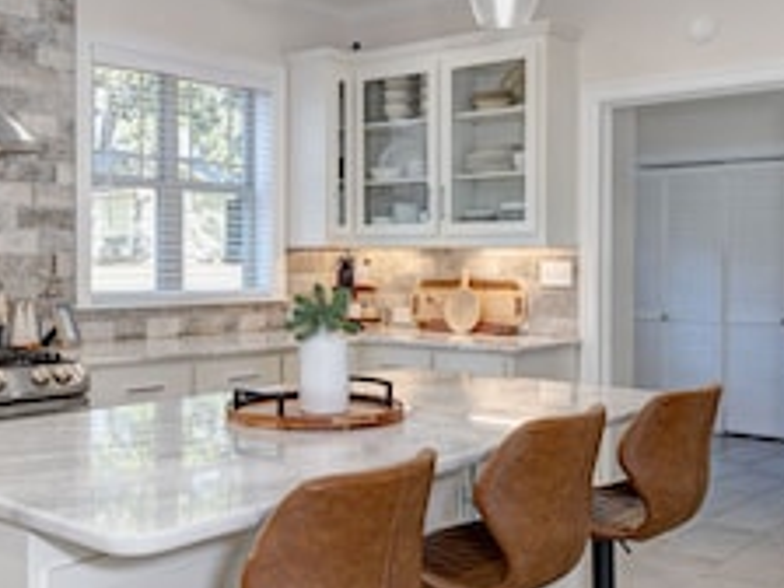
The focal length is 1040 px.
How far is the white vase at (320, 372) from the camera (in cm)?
242.4
